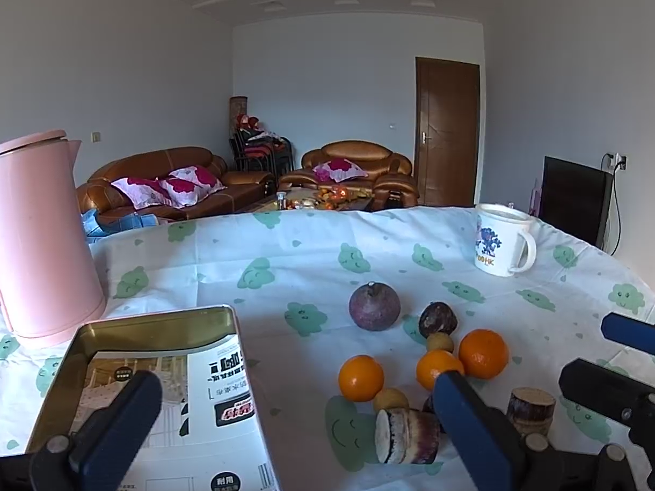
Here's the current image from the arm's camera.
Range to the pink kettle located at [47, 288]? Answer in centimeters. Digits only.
28.2

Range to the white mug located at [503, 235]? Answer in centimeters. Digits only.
41.5

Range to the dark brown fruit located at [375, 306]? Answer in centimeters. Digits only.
30.8

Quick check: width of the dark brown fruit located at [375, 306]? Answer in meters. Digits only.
0.051

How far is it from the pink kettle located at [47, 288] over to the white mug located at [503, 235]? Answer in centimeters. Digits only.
59.8

